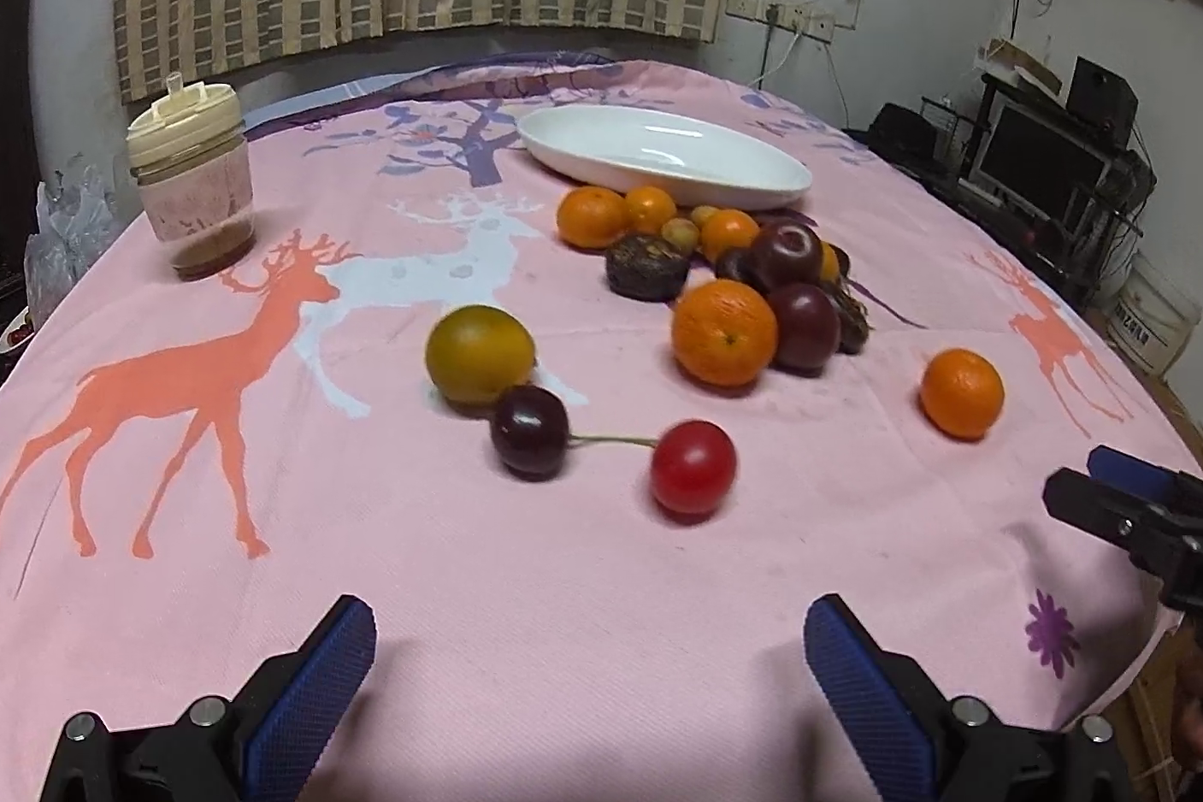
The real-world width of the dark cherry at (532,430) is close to 2.6 cm.
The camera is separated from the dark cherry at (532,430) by 16.7 cm.
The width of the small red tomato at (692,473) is 2.7 cm.
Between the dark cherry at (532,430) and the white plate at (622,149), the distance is 39.4 cm.
